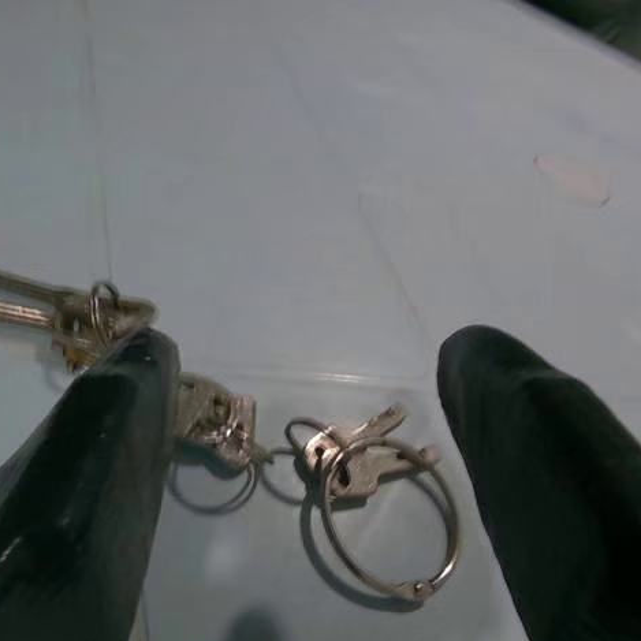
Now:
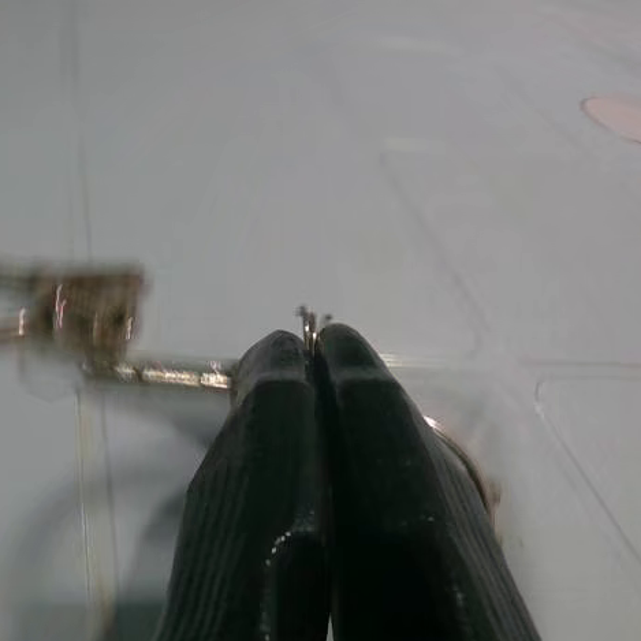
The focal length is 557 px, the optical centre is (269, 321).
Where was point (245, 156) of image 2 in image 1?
[243, 184]
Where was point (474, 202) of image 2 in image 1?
[435, 243]
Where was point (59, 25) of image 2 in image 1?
[79, 41]
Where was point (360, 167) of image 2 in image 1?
[341, 202]
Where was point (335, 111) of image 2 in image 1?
[322, 148]
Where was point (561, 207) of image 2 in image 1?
[507, 252]
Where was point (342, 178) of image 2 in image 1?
[325, 211]
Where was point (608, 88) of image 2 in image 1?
[559, 145]
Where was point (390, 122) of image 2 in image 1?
[369, 162]
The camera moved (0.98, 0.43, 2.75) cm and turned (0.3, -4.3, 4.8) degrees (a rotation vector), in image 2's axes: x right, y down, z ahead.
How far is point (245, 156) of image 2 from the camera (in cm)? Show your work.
Match in image 1: (243, 184)
Lens distortion: small
Corrected for the turn = (243, 184) rotated by (-0.3, 4.3, -4.8) degrees = (274, 188)
Parallax in y = 188 - 156 = 32 px
Pixels from centre = 188 - 321 = -133 px
Depth = (focal length * move down - pixels from centre * move ahead) / parallax = (557 * 0.43 - (-133) * 2.75) / 32 = (239.51 - (-365.75)) / 32 = 605.26 / 32 = 18.9 cm
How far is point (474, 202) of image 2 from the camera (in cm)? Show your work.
Match in image 1: (435, 243)
Lens distortion: small
Corrected for the turn = (435, 243) rotated by (-0.3, 4.3, -4.8) degrees = (474, 228)
Parallax in y = 228 - 202 = 26 px
Pixels from centre = 228 - 321 = -93 px
Depth = (focal length * move down - pixels from centre * move ahead) / parallax = (557 * 0.43 - (-93) * 2.75) / 26 = (239.51 - (-255.75)) / 26 = 495.26 / 26 = 19.0 cm
